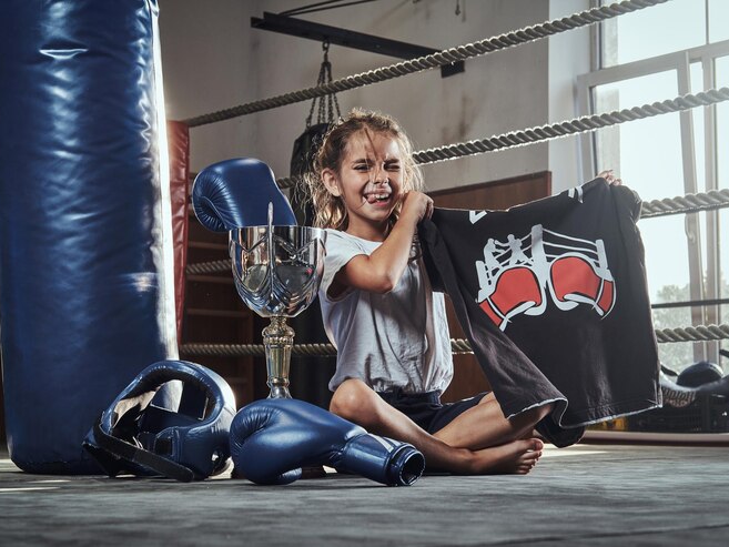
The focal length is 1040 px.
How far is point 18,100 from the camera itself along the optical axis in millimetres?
1678

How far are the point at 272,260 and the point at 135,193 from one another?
313mm

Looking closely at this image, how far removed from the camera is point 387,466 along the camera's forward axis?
4.15ft

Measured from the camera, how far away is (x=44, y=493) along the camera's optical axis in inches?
48.1

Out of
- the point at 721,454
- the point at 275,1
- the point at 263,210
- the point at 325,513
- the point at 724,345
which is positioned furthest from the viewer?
the point at 275,1

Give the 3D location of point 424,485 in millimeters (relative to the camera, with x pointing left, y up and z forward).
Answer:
(-76, -267, 1314)

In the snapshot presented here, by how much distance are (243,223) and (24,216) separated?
350 millimetres

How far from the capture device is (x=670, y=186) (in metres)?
4.88

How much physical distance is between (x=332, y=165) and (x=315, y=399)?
2998 millimetres

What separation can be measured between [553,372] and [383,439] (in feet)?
1.44

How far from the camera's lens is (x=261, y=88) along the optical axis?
6.32m

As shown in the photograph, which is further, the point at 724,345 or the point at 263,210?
the point at 724,345

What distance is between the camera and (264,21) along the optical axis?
4860 mm

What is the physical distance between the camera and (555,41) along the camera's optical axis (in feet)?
16.5

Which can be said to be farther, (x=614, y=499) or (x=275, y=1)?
(x=275, y=1)

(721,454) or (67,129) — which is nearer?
(67,129)

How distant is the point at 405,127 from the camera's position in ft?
18.7

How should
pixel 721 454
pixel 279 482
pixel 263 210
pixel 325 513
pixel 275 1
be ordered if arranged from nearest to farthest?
1. pixel 325 513
2. pixel 279 482
3. pixel 263 210
4. pixel 721 454
5. pixel 275 1

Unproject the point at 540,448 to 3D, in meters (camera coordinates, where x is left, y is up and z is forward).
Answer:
(-0.27, -0.27, 1.58)

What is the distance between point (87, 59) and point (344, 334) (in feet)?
2.00

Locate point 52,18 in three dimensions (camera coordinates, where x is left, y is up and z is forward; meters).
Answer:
(0.50, 0.41, 1.67)

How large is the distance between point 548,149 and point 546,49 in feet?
1.57

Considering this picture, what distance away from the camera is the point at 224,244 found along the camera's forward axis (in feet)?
19.3
